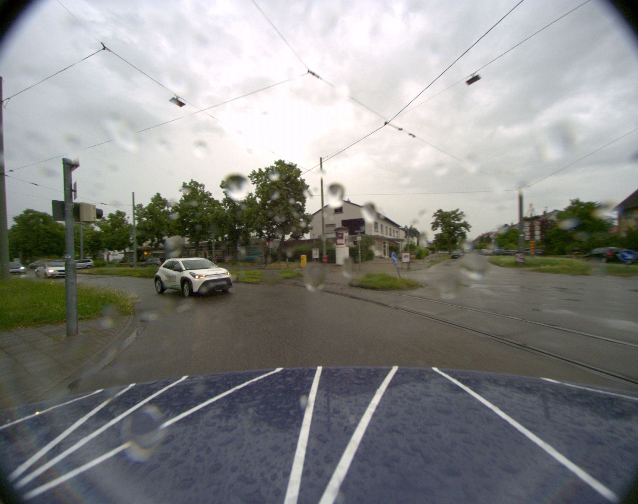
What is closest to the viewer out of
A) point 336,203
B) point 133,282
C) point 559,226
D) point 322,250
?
point 133,282

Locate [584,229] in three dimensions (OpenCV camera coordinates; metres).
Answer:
(40.52, -3.77, 34.40)

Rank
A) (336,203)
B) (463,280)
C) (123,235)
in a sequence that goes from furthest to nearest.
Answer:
(123,235)
(336,203)
(463,280)

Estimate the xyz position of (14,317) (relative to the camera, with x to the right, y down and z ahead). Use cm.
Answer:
(-814, 167, 596)

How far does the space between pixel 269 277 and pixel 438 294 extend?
980cm

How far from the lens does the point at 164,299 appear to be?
910 centimetres

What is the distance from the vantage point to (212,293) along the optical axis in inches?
337

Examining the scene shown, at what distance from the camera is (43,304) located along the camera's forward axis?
731cm

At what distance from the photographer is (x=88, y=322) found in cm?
588

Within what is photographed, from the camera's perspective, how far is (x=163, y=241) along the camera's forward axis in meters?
43.0

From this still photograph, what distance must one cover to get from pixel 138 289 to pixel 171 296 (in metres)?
4.30

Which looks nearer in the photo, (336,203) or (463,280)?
(463,280)

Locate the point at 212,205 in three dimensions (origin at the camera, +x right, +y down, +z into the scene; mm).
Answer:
(-16591, -7488, 34491)

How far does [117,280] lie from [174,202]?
59.0 ft

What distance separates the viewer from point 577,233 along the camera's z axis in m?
34.6

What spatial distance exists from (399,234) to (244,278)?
42.4 m

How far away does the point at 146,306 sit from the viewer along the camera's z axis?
8.00 m

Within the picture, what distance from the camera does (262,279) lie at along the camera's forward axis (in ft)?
44.3

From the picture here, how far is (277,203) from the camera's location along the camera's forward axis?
80.9 ft

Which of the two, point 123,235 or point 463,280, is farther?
point 123,235

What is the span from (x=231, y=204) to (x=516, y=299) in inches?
1213

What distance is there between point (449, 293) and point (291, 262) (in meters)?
21.3

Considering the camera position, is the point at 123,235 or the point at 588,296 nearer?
the point at 588,296
